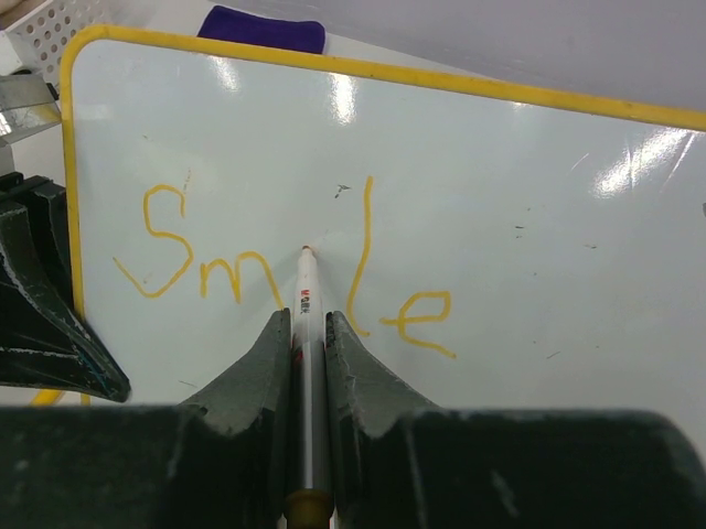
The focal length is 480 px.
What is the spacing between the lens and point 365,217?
20.6 cm

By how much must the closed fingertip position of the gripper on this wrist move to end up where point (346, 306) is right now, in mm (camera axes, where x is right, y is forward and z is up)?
(11, 71, -2)

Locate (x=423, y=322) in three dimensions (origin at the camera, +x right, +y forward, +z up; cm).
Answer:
(3.1, 21.5, -2.6)

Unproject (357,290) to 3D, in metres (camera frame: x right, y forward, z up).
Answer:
(0.002, 0.216, -0.012)

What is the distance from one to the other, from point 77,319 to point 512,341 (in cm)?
22.5

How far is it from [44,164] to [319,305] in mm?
433

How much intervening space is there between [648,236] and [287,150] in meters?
0.145

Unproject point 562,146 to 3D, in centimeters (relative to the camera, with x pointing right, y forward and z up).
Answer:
(7.7, 18.3, 4.4)

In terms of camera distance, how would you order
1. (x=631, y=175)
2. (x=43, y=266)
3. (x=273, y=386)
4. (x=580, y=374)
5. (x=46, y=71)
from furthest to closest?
(x=46, y=71) → (x=43, y=266) → (x=580, y=374) → (x=631, y=175) → (x=273, y=386)

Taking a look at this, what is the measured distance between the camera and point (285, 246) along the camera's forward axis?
0.217 m

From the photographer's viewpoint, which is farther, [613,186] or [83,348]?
[83,348]

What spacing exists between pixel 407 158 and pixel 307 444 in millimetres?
131

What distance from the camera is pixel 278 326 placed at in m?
0.125

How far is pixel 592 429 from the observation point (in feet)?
0.114

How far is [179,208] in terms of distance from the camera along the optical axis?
22.2cm

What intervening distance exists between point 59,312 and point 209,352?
0.268 ft

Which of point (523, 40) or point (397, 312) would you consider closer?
point (397, 312)

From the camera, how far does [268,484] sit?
0.249 ft

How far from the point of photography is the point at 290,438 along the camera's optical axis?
0.098 metres

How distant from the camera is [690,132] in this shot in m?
0.175

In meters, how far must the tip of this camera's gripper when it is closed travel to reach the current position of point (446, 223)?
0.080

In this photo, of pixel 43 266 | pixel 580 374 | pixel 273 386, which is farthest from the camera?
pixel 43 266

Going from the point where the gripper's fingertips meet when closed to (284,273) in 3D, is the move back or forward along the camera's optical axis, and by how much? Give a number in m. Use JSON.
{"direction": "forward", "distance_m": 0.073}

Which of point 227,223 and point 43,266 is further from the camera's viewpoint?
point 43,266

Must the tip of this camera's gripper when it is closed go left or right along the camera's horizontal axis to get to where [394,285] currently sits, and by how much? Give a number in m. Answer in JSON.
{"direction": "right", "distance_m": 0.031}

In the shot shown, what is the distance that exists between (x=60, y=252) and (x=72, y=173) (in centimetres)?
4.7

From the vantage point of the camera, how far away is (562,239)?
193mm
